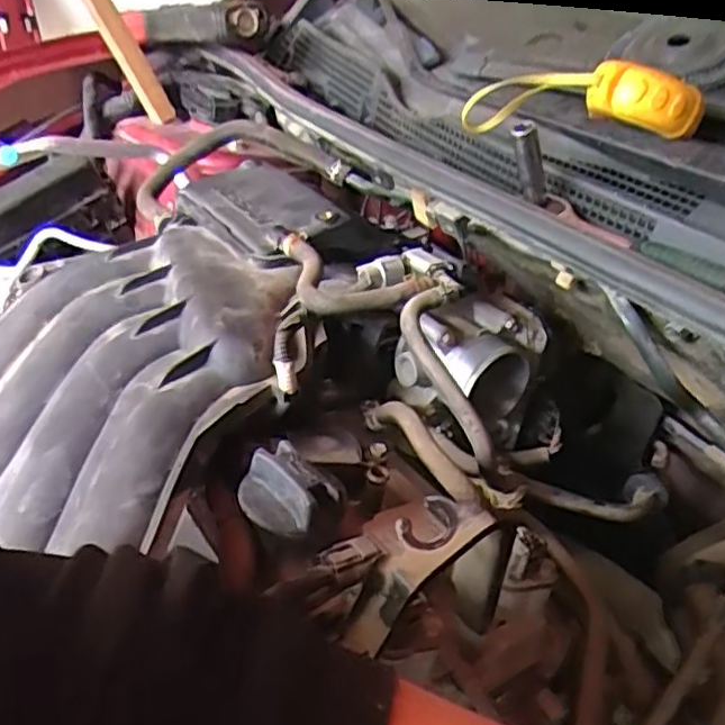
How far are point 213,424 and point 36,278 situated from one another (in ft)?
0.783

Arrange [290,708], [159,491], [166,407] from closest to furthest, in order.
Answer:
1. [290,708]
2. [159,491]
3. [166,407]

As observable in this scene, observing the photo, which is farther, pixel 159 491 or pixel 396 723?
pixel 159 491

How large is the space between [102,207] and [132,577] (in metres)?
0.632

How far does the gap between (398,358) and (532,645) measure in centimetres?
20.2

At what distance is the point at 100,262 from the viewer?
0.563 meters

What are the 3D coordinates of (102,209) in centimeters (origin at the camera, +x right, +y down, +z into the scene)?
(-28.5, -16.8, 80.3)

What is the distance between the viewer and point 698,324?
0.322m

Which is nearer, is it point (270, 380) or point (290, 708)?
point (290, 708)

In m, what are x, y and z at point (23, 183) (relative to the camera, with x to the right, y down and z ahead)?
(-0.338, -0.178, 0.728)

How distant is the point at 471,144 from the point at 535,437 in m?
0.223

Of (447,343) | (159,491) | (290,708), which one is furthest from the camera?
(447,343)

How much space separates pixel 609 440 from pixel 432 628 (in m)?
0.343

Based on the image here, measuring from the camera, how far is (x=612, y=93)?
419mm

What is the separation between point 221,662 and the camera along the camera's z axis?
23.4 cm

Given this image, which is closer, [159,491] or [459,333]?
[159,491]

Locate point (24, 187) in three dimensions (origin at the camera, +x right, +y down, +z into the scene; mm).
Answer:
(-340, -176, 735)

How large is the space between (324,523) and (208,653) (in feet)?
0.545

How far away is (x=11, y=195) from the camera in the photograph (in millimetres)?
746

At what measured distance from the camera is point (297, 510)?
390 millimetres

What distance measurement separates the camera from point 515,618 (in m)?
0.422

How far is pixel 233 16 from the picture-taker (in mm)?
651

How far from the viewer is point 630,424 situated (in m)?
0.622
